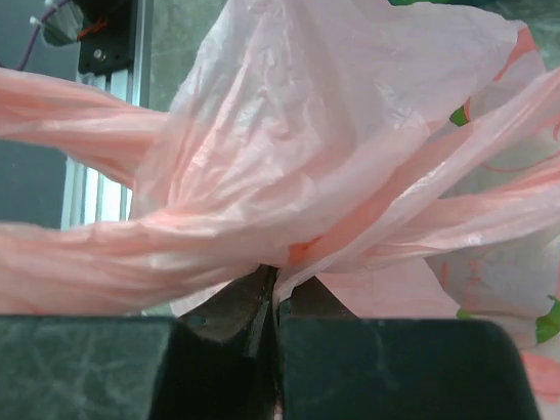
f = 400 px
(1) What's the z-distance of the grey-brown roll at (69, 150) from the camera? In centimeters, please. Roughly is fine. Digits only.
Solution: not in view
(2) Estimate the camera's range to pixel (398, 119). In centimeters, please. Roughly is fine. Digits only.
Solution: 8
